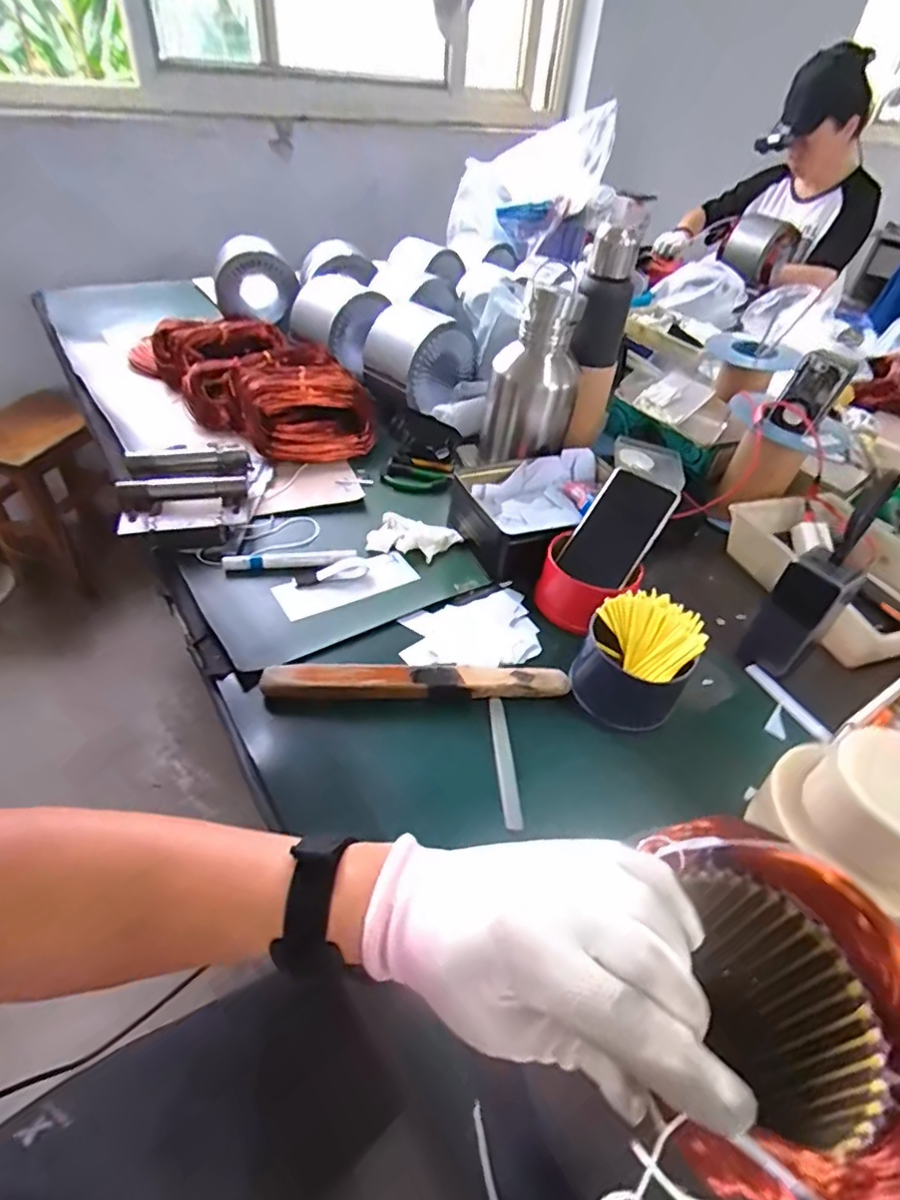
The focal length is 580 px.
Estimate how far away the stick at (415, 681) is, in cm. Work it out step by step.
Endpoints: (260, 681), (570, 685)
Actual size ≈ 28.3 cm
Size in pixels = √((570 − 260)² + (685 − 681)²) = 310 px
Distance = focal length × actual size ÷ size in pixels = 580 × 28.3 ÷ 310 = 52.9 cm
